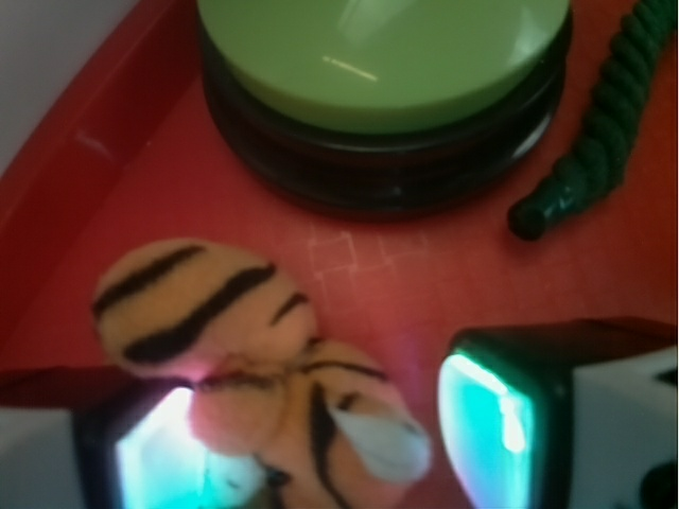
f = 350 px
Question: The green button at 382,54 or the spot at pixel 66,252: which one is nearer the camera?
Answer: the green button at 382,54

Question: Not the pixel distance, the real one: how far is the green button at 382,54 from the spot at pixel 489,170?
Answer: 3.4 cm

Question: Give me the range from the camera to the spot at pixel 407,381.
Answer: 8.0 cm

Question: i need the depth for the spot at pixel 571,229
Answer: 8.1 cm

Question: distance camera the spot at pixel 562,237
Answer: 8.1 cm

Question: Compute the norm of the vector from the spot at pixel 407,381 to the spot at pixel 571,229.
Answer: 5.4 cm

